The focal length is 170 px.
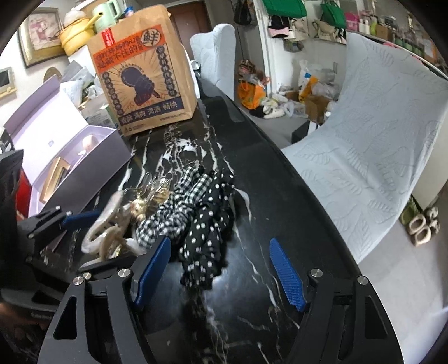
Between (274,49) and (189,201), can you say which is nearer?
(189,201)

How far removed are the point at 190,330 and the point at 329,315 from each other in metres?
0.10

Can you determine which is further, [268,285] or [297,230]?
[297,230]

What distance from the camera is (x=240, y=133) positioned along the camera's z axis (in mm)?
235

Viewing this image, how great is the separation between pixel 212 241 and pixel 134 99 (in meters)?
0.29

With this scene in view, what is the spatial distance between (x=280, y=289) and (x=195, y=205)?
3.71 inches

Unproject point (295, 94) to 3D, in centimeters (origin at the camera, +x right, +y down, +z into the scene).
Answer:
(86.8, -111.5, 161.8)

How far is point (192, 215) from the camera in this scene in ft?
0.47

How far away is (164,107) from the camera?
0.891 feet

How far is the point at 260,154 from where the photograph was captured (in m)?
0.20

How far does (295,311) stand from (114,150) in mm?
298

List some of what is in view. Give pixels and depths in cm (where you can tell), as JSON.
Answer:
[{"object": "chair", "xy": [377, 134]}, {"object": "polka-dot scrunchie", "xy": [210, 232], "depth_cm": 12.6}]

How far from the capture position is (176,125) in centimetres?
29.0

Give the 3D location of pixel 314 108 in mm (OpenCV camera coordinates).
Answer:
(876, -776, 1317)

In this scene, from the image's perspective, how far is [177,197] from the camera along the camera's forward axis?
0.498ft

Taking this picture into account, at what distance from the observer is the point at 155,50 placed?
0.19 m

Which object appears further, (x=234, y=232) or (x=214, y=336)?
(x=234, y=232)

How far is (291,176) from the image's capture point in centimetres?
17.0
